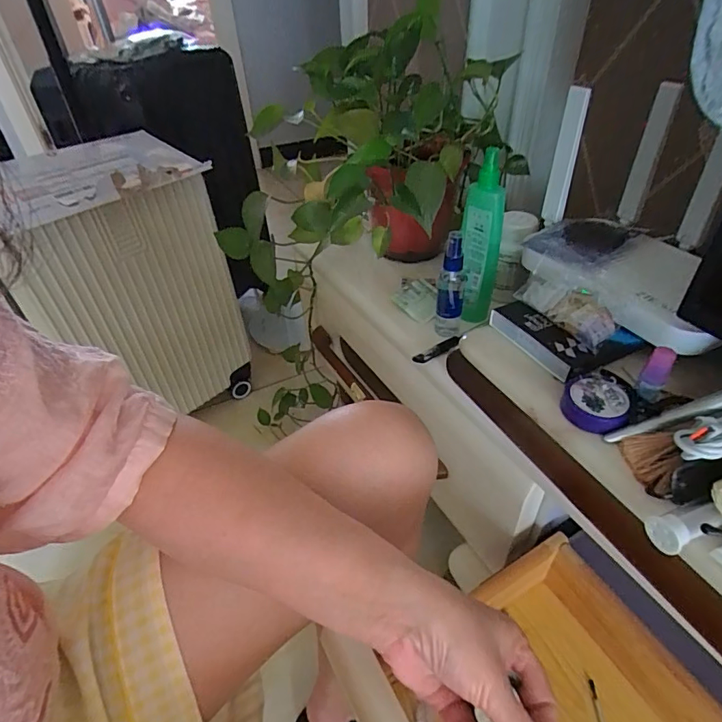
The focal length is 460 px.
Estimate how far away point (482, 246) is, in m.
0.554
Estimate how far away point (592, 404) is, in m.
0.376
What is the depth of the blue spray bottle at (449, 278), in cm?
56.6
